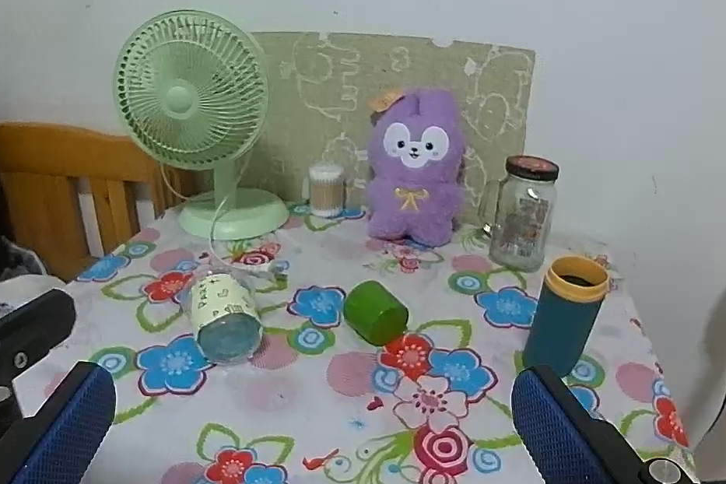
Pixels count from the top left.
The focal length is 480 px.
Which way should the gripper drift, left or right, to bump into the pale green cup at (225, 318)?
Left.
Which direction, right or left, in the image should the purple plush be carried to place it onto the pale green cup at (225, 318)?
Left.
Along the image's horizontal, which way should someone push the green desk fan to move it toward the small green cup at (377, 310), right or left?
Right.
Rejecting the object shown lower in the frame, which of the small green cup at (377, 310) or the green desk fan would be chosen?
The green desk fan.
To narrow the gap between the green desk fan and the purple plush by nudging only the purple plush, which side of the purple plush do you touch, left or right, in the camera's view?
Right.
